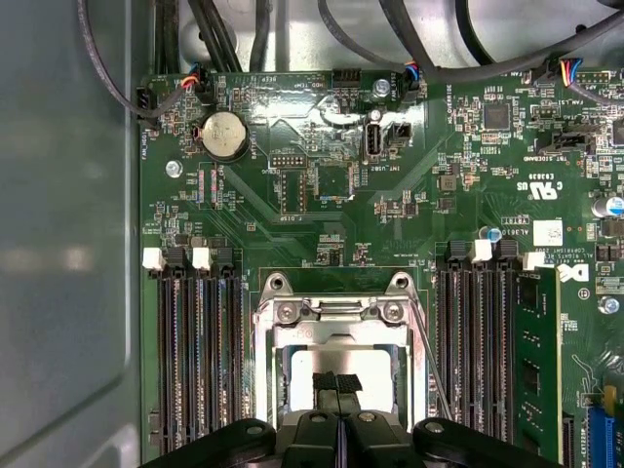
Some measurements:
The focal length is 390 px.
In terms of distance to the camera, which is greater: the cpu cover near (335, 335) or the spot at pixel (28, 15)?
The cpu cover near (335, 335).
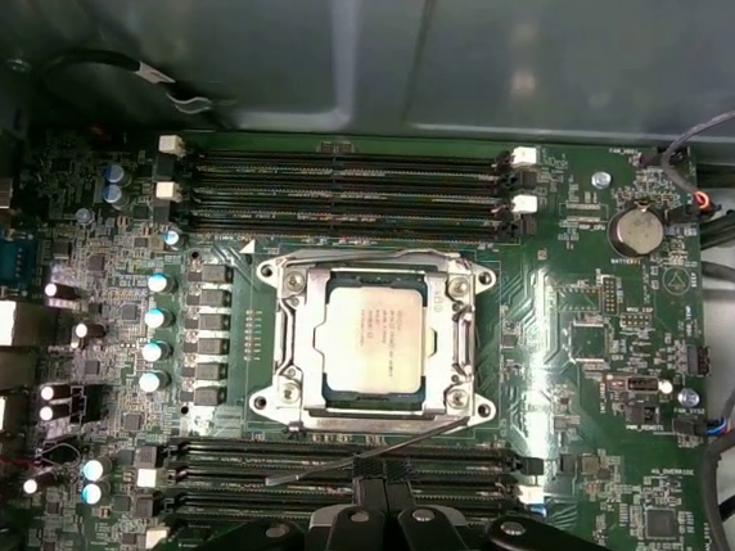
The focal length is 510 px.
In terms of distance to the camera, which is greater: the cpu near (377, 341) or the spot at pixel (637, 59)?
The cpu near (377, 341).
